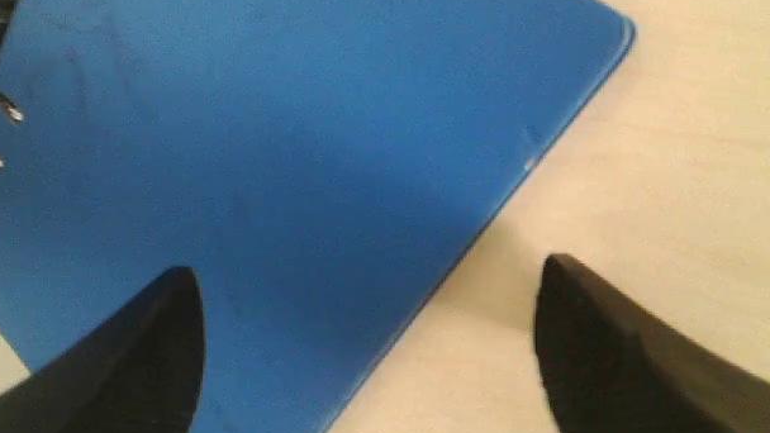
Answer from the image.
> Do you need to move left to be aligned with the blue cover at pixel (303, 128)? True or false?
True.
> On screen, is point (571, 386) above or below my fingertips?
Point (571, 386) appears below the fingertips in the image.
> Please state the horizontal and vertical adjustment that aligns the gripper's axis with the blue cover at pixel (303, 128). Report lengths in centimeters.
Move 1.5 cm to the left and 2.6 cm up.
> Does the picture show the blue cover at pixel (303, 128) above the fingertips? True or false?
True.
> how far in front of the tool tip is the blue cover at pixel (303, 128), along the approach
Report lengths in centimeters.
About 3.4 cm along the axis.
